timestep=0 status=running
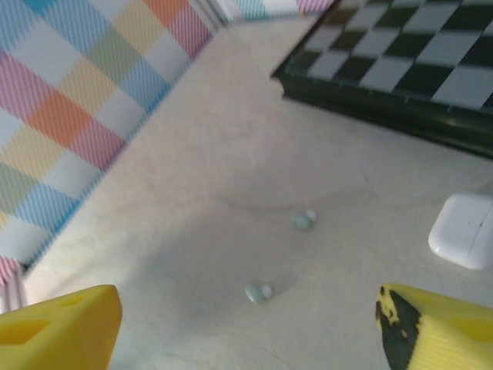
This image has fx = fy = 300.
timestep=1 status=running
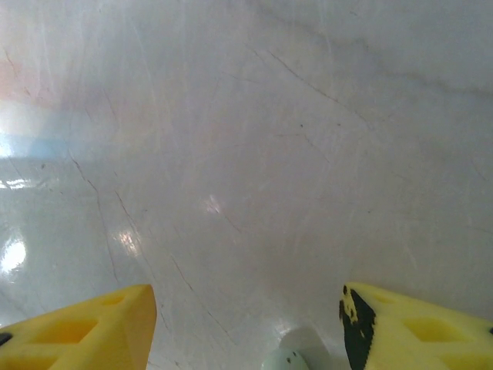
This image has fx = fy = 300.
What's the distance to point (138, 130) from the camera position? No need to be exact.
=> 14 centimetres
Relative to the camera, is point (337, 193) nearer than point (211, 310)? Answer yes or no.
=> Yes
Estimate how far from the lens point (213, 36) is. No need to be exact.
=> 12 centimetres
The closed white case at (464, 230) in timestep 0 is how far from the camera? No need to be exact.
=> 23 centimetres
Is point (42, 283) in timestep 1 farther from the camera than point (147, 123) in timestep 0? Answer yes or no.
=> No
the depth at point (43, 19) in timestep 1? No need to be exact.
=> 18 centimetres
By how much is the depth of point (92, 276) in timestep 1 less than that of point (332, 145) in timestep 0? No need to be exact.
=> 20 centimetres
